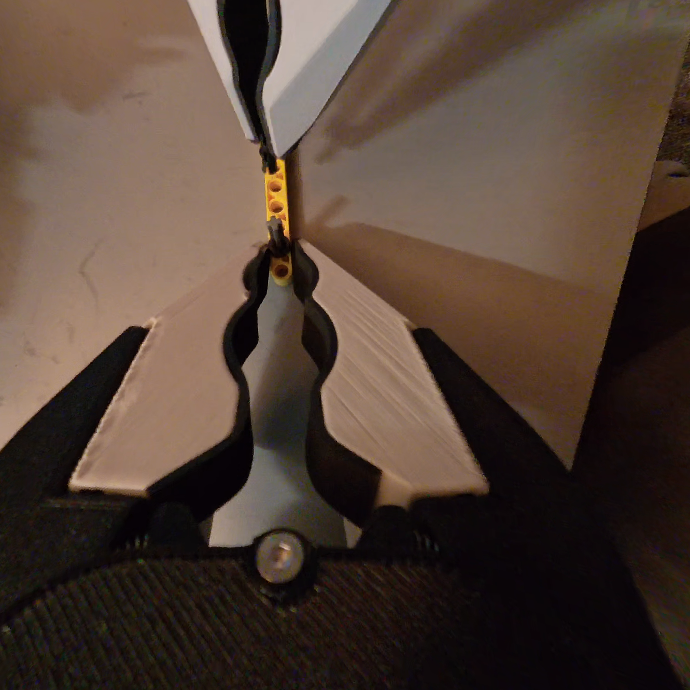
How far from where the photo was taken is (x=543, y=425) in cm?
14.5

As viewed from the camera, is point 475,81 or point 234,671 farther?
point 475,81

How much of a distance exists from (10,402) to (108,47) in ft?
0.507

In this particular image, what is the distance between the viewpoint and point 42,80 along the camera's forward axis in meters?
0.154

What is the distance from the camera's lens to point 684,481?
5.02 inches

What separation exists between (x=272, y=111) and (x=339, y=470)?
0.275ft

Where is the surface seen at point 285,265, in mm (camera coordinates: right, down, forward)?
(-22, -29, 142)

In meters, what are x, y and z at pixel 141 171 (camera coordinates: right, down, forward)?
(-0.083, -0.071, 0.151)

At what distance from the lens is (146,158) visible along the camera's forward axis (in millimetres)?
152

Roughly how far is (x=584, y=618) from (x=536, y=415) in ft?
0.303

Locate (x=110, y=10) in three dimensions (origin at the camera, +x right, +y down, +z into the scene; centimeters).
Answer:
(-10.6, -15.2, 15.8)

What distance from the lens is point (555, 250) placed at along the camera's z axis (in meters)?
0.151

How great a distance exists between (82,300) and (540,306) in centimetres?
16.4

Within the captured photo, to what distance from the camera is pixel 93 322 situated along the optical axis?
14.6 centimetres

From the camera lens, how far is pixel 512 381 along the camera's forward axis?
14.6 cm

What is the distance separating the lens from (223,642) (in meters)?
0.048

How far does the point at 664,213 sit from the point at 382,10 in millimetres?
248

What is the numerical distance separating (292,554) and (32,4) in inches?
9.95

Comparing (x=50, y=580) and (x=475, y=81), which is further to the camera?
(x=475, y=81)

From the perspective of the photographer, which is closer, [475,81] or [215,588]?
[215,588]

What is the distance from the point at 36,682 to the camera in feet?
0.141
